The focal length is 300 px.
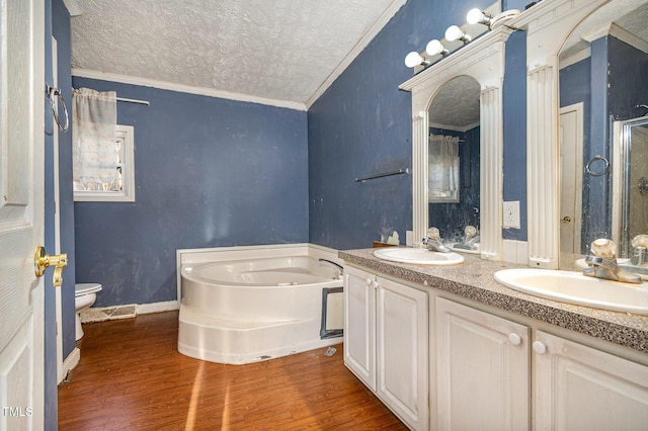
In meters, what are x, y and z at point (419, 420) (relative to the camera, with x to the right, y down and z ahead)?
(0.41, 0.89, 1.30)

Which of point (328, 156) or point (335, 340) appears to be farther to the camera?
point (328, 156)

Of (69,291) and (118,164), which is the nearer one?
(69,291)

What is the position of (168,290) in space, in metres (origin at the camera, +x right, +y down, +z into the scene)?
(-1.70, 0.82, 3.28)

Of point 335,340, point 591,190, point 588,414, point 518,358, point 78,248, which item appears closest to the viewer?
point 588,414

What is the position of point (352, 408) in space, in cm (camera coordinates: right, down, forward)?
(16, 106, 164)

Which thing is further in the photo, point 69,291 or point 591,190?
point 69,291

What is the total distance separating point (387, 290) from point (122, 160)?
3.08 meters

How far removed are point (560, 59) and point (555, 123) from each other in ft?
0.89

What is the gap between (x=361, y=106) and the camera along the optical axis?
2.71 metres

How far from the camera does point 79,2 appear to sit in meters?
2.12

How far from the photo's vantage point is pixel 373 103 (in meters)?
2.54

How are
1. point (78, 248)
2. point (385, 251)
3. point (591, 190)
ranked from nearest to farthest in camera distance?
point (591, 190), point (385, 251), point (78, 248)

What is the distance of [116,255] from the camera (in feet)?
10.2

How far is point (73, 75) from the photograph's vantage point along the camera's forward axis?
115 inches

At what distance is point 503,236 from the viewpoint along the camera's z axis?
4.94ft

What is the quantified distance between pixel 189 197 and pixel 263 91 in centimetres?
149

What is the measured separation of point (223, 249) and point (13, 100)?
3039 millimetres

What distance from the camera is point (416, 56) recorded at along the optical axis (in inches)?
75.4

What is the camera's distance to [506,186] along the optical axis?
1492 mm

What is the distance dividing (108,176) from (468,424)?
3.41 metres

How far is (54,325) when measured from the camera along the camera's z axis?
44.9 inches

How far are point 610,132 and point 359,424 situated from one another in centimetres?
168
